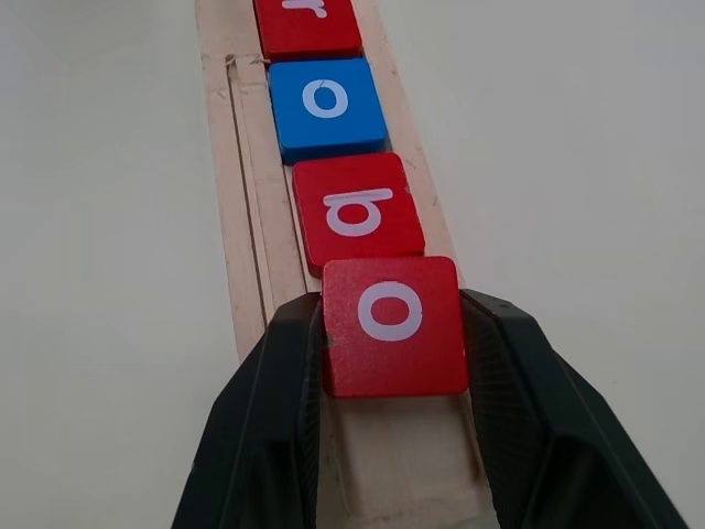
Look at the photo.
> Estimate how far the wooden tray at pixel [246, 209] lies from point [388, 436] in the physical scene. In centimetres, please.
6.9 centimeters.
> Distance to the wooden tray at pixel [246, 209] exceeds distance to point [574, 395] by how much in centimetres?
5.5 centimeters.
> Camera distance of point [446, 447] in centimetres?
9.4 centimeters.
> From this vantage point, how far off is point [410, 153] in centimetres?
13.3 centimeters.
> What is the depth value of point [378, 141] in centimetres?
12.5 centimeters.
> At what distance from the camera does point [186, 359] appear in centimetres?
11.3 centimeters.
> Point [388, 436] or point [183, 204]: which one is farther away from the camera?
Point [183, 204].
